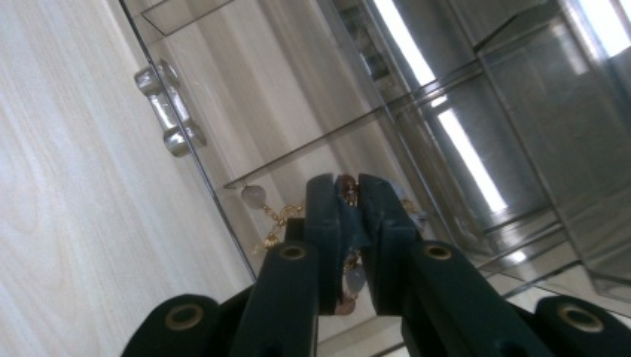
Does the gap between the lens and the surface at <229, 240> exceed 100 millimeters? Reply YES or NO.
YES
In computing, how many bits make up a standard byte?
Eight bits
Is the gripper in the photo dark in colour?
Yes, it is dark.
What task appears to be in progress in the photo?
Handling beaded jewellery at a clear drawer
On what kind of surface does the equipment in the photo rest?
It rests on a pale surface with a wood-grain pattern.
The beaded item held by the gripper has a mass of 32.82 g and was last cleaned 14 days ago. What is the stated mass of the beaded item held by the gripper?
32.82 g
